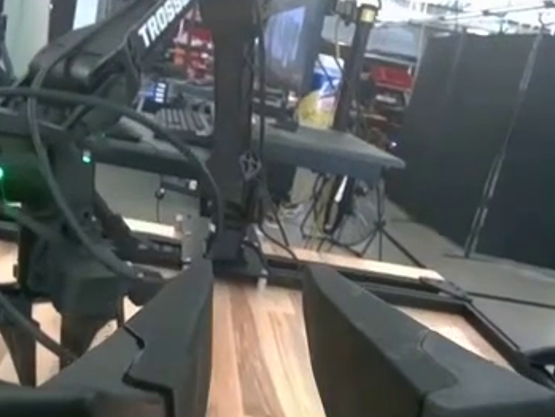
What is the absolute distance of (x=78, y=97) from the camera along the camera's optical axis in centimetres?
35.6

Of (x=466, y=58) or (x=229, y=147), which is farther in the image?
(x=466, y=58)

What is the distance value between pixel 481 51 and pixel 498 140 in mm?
757

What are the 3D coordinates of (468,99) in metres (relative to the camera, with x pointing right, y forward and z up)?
(1.502, 4.319, 0.872)

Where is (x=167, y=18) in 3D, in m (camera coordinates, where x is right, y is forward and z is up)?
(-0.099, 0.453, 0.171)

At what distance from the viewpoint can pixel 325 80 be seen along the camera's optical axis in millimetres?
1570

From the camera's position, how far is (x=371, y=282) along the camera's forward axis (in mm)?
836

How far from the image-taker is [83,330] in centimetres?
40.5

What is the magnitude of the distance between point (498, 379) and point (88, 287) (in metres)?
0.344

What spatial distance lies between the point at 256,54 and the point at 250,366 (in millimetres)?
354

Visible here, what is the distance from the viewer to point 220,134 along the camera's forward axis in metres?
0.657

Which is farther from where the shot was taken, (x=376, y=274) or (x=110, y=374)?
(x=376, y=274)

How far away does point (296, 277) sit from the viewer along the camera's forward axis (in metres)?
0.763

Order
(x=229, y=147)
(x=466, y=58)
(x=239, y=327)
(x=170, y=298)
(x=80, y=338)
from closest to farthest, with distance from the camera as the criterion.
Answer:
(x=170, y=298) < (x=80, y=338) < (x=239, y=327) < (x=229, y=147) < (x=466, y=58)

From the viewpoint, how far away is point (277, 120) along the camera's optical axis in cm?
139.0

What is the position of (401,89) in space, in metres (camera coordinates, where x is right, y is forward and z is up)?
(1.140, 4.991, 1.111)

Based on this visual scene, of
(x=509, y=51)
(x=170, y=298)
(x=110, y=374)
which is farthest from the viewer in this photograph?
(x=509, y=51)

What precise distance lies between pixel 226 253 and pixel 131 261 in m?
0.136

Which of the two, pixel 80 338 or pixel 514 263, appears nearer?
pixel 80 338

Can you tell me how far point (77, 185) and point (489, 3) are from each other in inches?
200.75

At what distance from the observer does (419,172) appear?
4859 mm

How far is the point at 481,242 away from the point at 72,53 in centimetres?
422.0

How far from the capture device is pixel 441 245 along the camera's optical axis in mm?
4415
